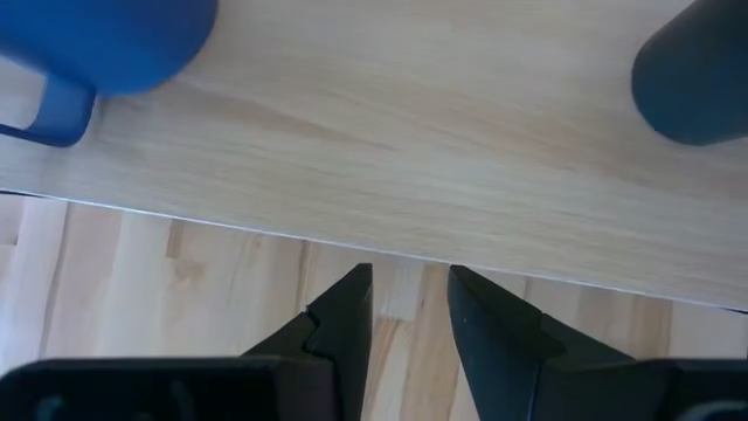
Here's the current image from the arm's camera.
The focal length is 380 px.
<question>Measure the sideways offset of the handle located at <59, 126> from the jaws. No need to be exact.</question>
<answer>6in left</answer>
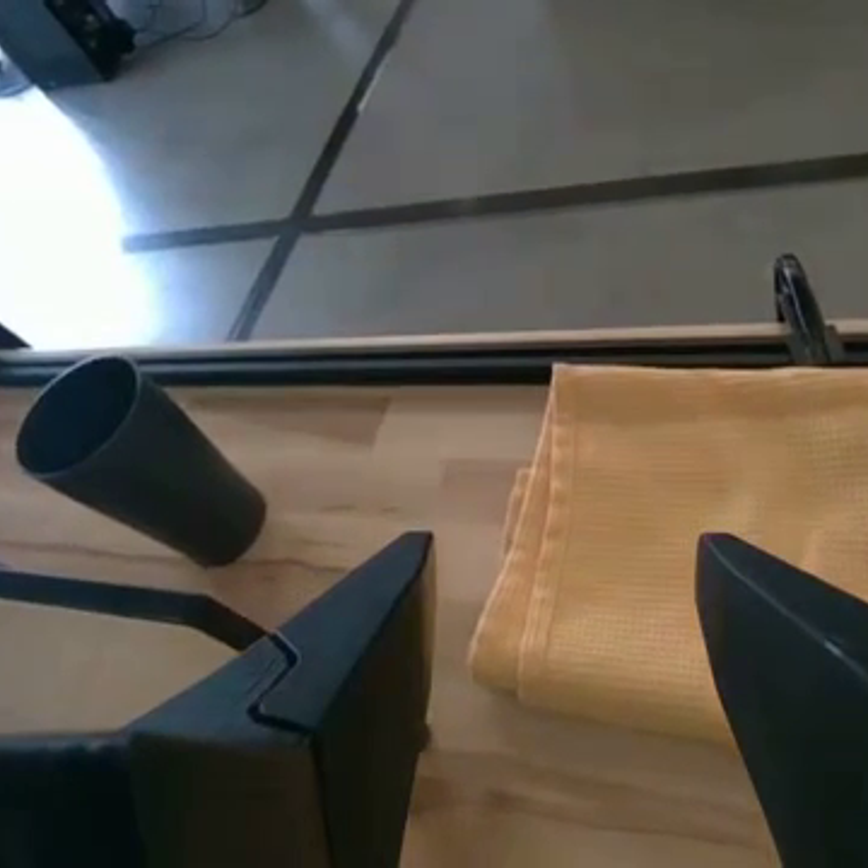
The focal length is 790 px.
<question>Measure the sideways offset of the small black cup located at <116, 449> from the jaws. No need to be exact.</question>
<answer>8in left</answer>
